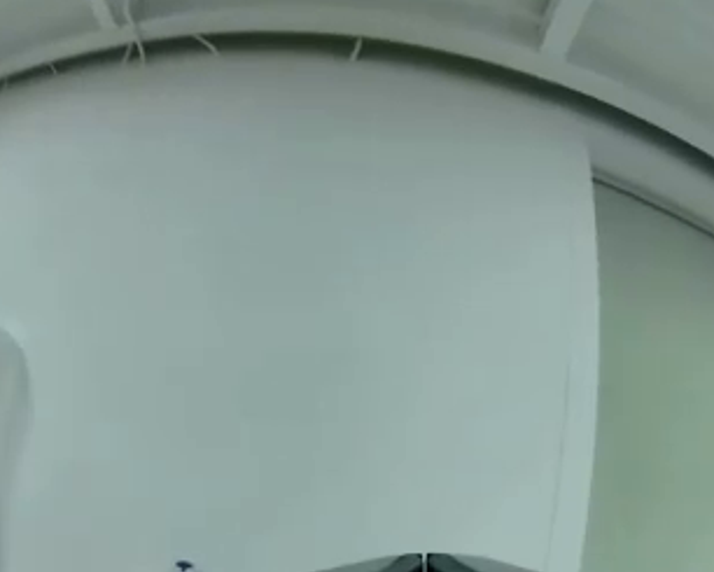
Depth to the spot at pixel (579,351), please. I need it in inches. Depth: 30.2 inches.
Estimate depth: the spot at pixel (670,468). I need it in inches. Approximately 29.4 inches.
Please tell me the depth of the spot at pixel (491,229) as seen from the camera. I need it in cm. I'd say 96.0 centimeters.
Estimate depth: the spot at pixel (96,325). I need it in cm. Roughly 86.2 centimeters from the viewpoint.
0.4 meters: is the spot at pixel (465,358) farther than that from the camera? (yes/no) yes
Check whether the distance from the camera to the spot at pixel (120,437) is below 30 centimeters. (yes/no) no
